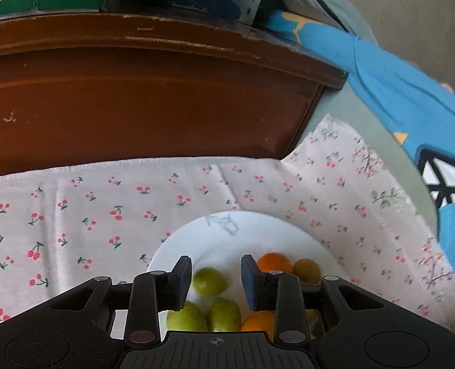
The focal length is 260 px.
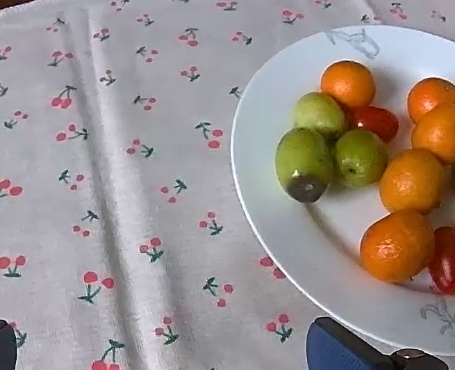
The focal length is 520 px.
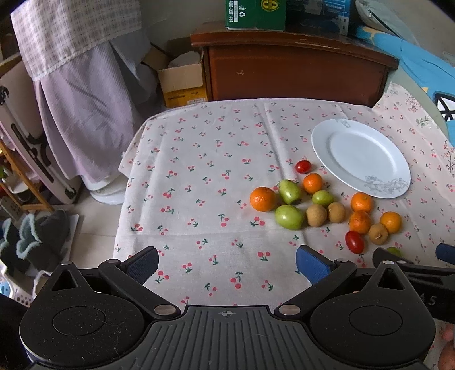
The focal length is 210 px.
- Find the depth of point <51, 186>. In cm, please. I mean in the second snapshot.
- 25.4 cm
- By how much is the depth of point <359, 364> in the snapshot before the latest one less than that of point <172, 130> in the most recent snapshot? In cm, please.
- 28.0 cm
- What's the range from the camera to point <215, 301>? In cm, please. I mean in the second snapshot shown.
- 22.2 cm
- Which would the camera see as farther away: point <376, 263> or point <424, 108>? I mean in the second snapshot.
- point <424, 108>
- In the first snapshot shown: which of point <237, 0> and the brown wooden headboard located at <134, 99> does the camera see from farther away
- point <237, 0>
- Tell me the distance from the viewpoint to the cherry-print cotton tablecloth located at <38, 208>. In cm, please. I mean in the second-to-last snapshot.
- 24.5 cm
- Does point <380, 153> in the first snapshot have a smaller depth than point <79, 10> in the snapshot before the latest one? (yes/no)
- yes
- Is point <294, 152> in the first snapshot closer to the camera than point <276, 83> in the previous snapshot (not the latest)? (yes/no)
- no
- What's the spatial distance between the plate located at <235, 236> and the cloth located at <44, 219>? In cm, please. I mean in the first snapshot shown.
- 18.4 cm
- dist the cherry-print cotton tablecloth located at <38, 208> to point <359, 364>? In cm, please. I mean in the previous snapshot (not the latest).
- 18.7 cm
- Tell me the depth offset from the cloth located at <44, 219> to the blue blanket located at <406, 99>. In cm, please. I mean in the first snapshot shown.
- 4.8 cm
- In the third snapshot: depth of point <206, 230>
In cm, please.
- 25.2 cm
